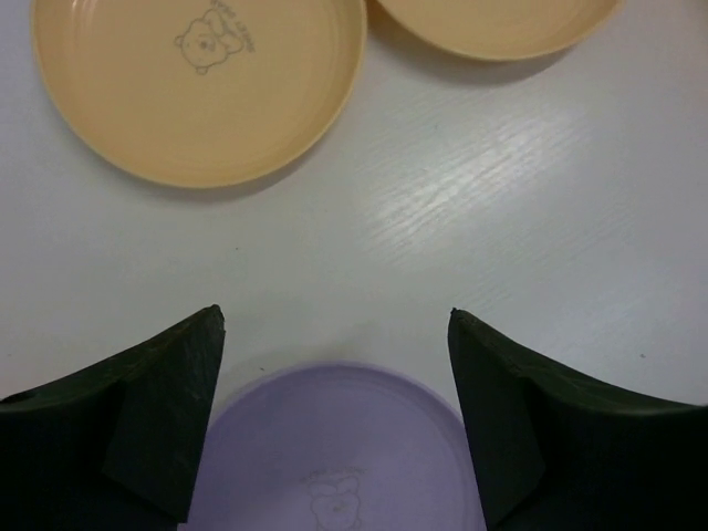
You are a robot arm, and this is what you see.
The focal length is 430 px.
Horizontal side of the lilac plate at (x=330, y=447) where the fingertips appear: right
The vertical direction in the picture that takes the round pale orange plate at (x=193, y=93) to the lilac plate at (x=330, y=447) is down.
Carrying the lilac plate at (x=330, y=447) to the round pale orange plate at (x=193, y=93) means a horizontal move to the left in the frame.
